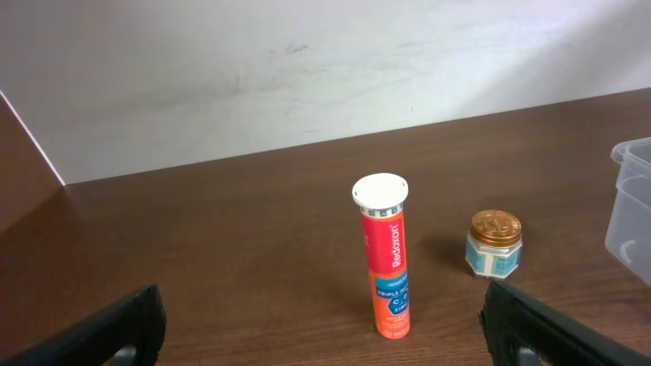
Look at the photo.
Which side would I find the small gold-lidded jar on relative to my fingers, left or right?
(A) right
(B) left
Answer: A
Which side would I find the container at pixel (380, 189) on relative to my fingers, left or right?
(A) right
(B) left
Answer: A
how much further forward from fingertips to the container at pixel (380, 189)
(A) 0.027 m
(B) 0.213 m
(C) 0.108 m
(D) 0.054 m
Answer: C
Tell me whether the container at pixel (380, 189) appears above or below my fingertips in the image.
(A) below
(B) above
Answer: B
